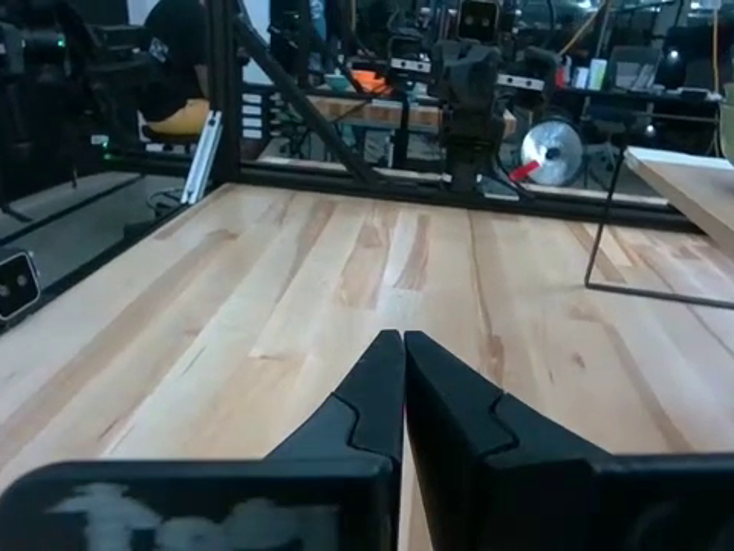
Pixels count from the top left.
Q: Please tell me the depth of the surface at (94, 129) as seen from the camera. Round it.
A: 78 cm
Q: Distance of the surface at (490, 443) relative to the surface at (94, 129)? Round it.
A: 89 cm
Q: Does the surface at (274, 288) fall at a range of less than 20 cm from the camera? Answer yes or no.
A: no
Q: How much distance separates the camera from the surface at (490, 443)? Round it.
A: 6 cm
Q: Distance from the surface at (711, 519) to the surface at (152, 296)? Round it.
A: 46 cm
